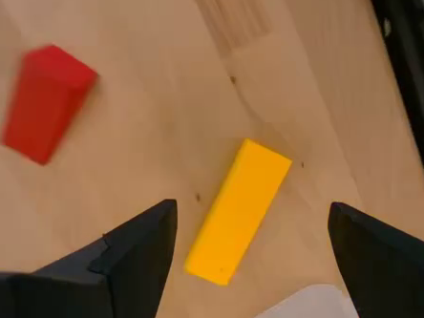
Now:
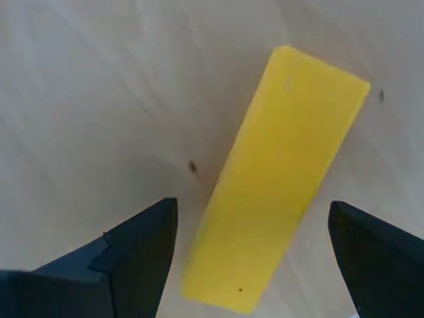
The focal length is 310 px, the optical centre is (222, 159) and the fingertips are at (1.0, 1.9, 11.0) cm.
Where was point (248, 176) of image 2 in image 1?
[228, 204]
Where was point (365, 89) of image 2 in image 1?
[289, 163]
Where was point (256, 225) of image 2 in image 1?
[231, 231]
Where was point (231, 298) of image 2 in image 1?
[215, 274]
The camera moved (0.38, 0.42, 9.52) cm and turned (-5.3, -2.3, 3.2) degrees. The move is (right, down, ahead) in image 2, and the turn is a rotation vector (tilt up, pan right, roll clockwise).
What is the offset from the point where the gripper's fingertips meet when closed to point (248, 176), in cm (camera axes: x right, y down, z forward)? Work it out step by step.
Same point in image 1: (228, 204)
Lens distortion: small
Corrected for the turn = (228, 204) rotated by (5.3, 2.3, -3.2) degrees = (242, 174)
Shift in x = 242 - 248 = -6 px, too small to triangulate
Depth ≈ 10.3 cm
Right of the camera = (x - centre x) × depth / focal length = (248 - 222) × 10.3 / 310 = 0.9 cm
Down from the camera = (y - centre y) × depth / focal length = (176 - 159) × 10.3 / 310 = 0.6 cm
Offset = (right, down, depth) - fingertips = (0.9, 0.6, 10.3) - (1.0, 1.9, 11.0) = (-0.1, -1.3, -0.7) cm
Between the fingers? maybe
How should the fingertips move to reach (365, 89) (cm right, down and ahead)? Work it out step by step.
Same point in image 1: (289, 163)
Lens distortion: small
Corrected for the turn = (289, 163) rotated by (5.3, 2.3, -3.2) degrees = (302, 130)
Shift in x = 302 - 365 = -63 px
Pixels from centre = 302 - 222 = 80 px
Depth = (focal length × move right - pixels from centre × move ahead) / shift = (310 × 0.38 - 80 × 9.52) / (-63) = (117.8 - 761.6) / (-63) = -643.8 / (-63) = 10.2 cm
Right of the camera = (x - centre x) × depth / focal length = (365 - 222) × 10.2 / 310 = 4.7 cm
Down from the camera = (y - centre y) × depth / focal length = (89 - 159) × 10.2 / 310 = -2.3 cm
Offset = (right, down, depth) - fingertips = (4.7, -2.3, 10.2) - (1.0, 1.9, 11.0) = (3.7, -4.2, -0.8) cm
Between the fingers? no
